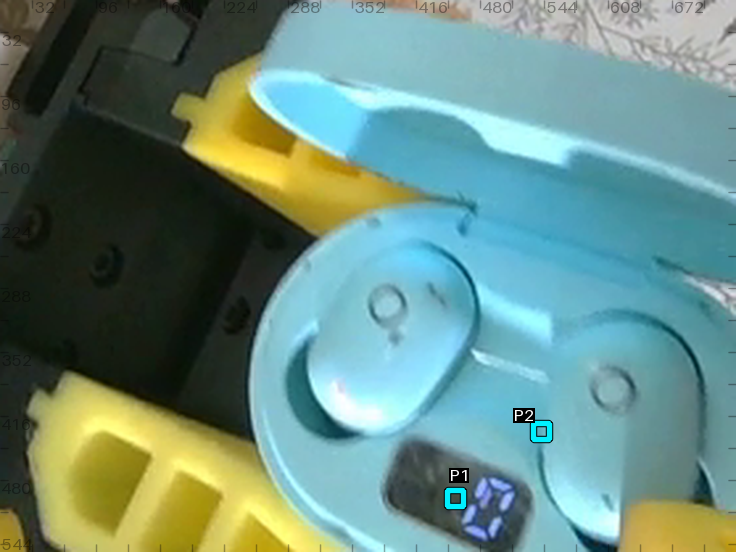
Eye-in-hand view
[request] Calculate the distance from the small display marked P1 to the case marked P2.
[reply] About 0.011 metres, straight-line.
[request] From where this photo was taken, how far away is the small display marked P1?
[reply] Estimated at 0.102 metres.
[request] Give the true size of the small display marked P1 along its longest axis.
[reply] I make the small display marked P1 about 0.014 metres.
